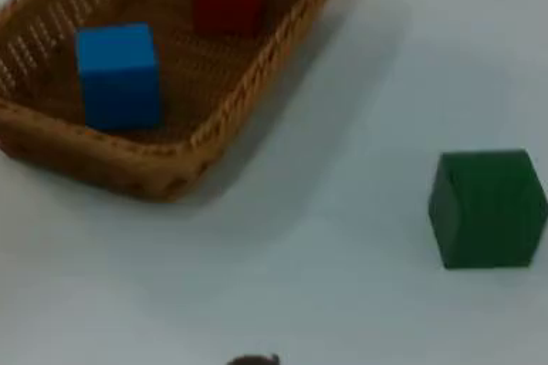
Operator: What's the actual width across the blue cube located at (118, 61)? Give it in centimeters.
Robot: 5
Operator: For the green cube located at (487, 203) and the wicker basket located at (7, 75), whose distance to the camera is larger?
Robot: wicker basket
